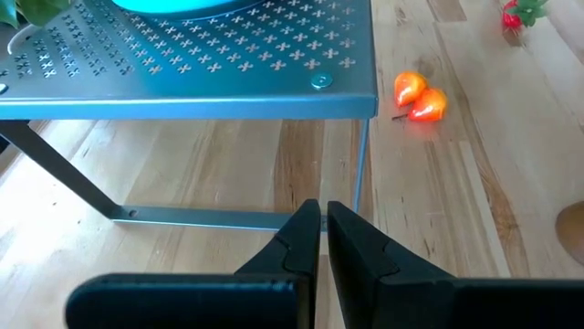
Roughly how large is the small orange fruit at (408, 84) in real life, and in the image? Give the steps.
Real span ~ 3.2 cm
Opposite edges: (395, 98), (419, 74)
Apparent span = sqrt((419 - 395)**2 + (98 - 74)**2) = 34 px
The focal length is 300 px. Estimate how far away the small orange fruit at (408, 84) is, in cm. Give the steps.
Depth = focal length * real span / apparent span = 300 * 3.2 / 34 = 28.2 cm
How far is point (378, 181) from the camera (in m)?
0.253
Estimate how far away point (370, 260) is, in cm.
6.4
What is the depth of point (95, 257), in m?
0.243
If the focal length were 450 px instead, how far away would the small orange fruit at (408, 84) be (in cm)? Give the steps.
Depth = focal length * real span / apparent span = 450 * 3.2 / 34 = 42.4 cm
